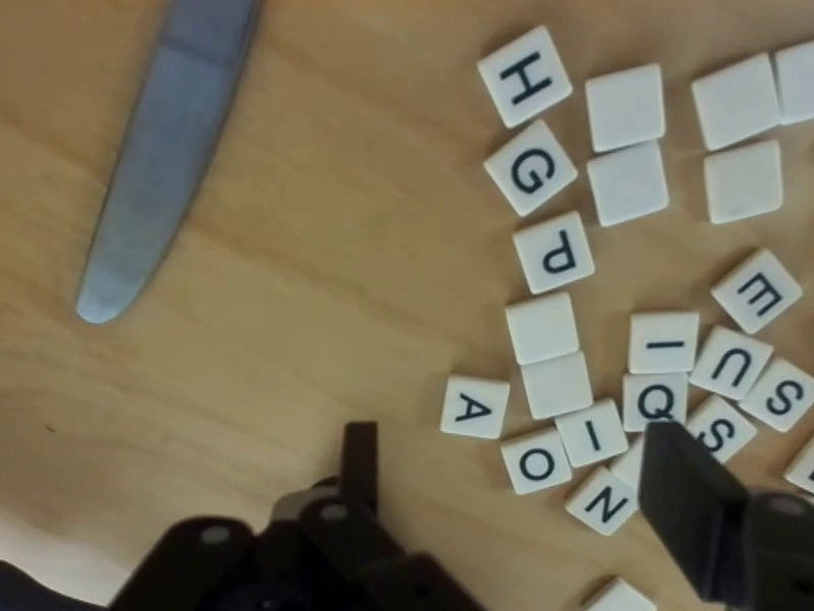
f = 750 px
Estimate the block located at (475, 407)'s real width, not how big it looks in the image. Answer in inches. 0.8 in
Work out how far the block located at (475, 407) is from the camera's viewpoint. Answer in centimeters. 22.6 cm
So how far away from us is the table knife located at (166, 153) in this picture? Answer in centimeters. 20.0 cm
